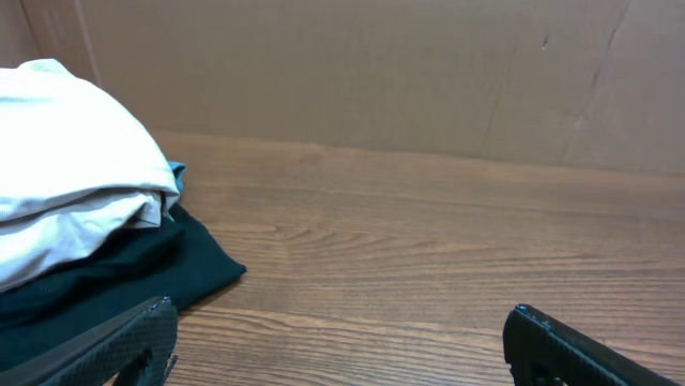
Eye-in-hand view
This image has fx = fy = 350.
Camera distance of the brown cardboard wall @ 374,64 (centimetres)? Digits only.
55.2
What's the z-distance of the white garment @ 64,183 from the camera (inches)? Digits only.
9.1
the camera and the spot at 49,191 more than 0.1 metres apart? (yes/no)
Yes.
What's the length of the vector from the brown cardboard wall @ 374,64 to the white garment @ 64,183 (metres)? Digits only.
0.445
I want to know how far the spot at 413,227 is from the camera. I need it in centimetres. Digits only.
42.0
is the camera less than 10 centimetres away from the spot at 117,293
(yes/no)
No.
